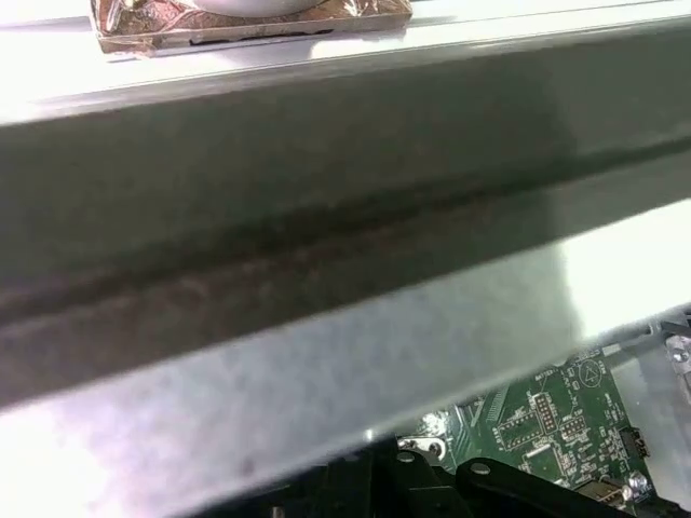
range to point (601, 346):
20.1 centimeters
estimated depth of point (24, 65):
18.7 centimeters
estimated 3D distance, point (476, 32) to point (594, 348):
18.6 centimeters
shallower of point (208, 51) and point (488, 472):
Point (488, 472)
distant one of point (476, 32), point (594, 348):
Point (476, 32)
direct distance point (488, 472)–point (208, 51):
21.5 centimeters
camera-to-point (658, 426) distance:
21.6 centimeters
